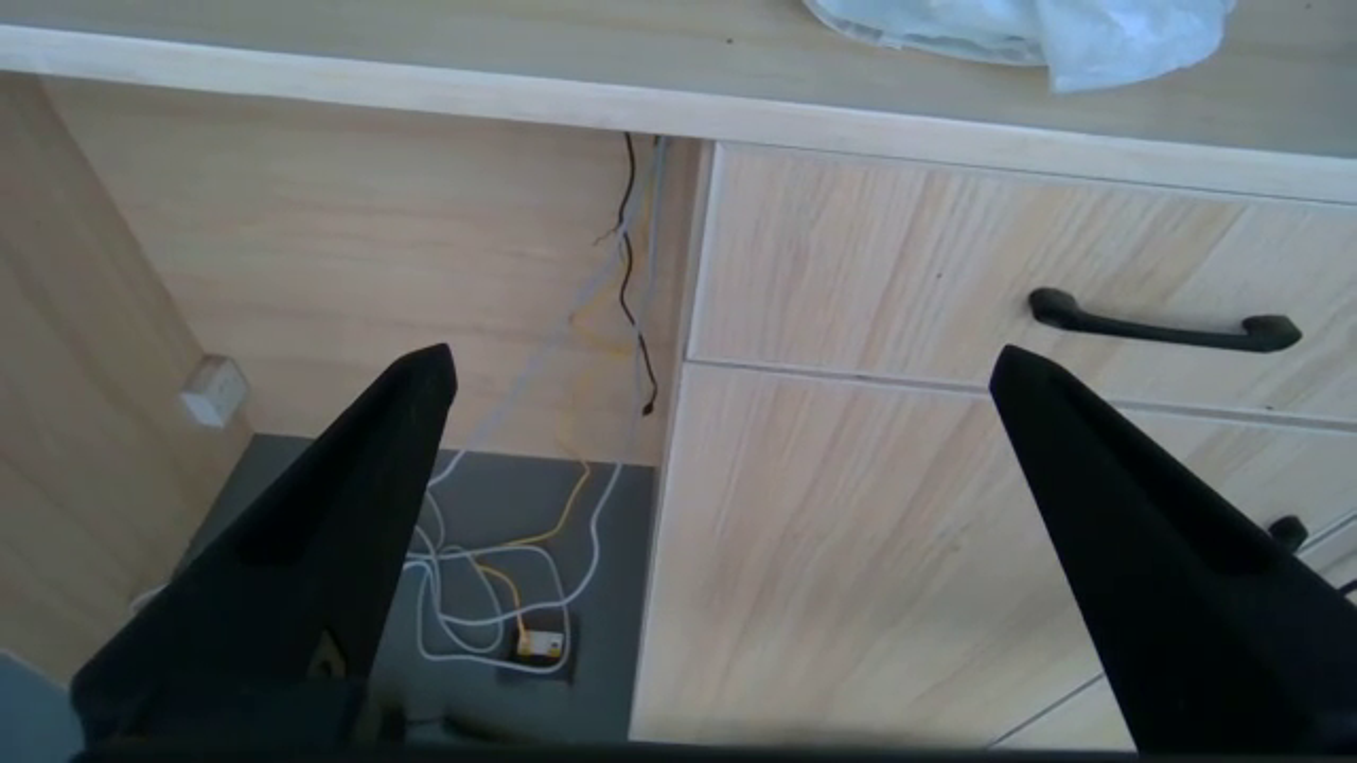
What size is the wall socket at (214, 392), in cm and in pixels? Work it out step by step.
Physical size ≈ 10.4 cm
Edge pixels: (196, 420), (235, 362)
Size in pixels = √((235 - 196)² + (420 - 362)²) = 70 px
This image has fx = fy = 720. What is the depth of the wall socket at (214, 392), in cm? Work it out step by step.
Depth = focal length · physical size / size in pixels = 720 · 10.4 / 70 = 107.0 cm
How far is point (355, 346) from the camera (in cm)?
110.0
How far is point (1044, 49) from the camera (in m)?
0.245
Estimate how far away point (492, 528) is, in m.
1.208
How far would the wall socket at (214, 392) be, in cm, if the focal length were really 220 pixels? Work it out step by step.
Depth = focal length · physical size / size in pixels = 220 · 10.4 / 70 = 32.7 cm
